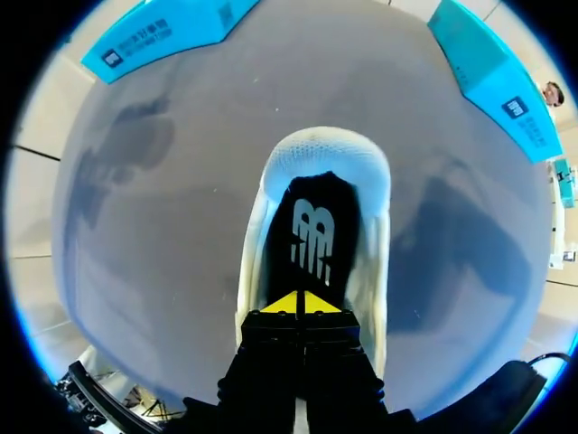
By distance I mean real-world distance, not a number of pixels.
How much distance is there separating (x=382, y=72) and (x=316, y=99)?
0.113 metres

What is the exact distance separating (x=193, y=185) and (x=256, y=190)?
0.068 meters

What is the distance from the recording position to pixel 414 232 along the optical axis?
17.3 centimetres

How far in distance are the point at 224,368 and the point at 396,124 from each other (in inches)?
13.74

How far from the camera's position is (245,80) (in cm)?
17.2

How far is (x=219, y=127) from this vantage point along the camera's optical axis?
170mm

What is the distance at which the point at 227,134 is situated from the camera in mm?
170

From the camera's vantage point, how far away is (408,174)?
17.4 centimetres

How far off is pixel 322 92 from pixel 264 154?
9.8cm

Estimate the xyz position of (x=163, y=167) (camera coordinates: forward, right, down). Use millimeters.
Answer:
(168, -157, -62)

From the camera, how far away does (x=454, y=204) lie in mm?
175

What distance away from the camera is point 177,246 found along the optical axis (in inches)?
6.58

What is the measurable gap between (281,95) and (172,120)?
139 millimetres

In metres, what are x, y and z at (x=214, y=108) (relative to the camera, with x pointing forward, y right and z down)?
(0.171, -0.099, -0.128)

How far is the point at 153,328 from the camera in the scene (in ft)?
0.536

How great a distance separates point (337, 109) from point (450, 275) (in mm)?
232

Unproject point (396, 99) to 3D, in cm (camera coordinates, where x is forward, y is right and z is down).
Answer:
(17.6, 11.5, -14.9)

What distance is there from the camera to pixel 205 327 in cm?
16.6
